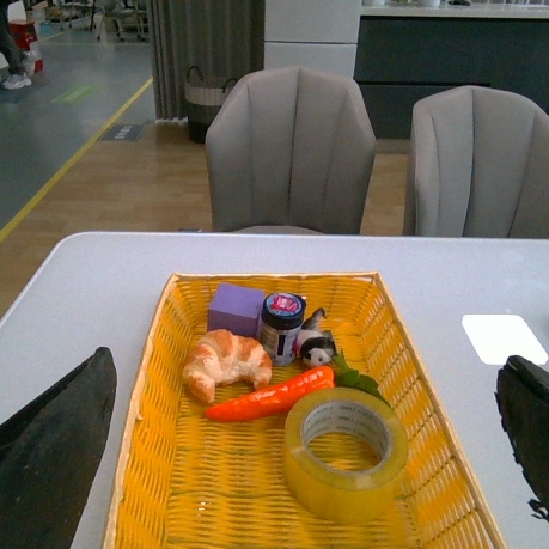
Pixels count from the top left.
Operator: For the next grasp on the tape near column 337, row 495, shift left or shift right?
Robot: right
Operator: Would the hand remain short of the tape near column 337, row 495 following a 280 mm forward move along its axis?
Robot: No.
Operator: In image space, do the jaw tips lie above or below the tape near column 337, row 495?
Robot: Above.
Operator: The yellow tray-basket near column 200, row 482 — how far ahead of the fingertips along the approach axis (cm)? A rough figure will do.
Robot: 20
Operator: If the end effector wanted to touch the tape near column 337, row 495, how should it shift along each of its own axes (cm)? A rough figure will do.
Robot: 6 right / 28 down / 16 forward
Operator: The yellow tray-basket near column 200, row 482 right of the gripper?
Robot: No.
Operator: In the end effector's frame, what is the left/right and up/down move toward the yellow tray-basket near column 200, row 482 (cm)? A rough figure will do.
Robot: 6 left / 31 down
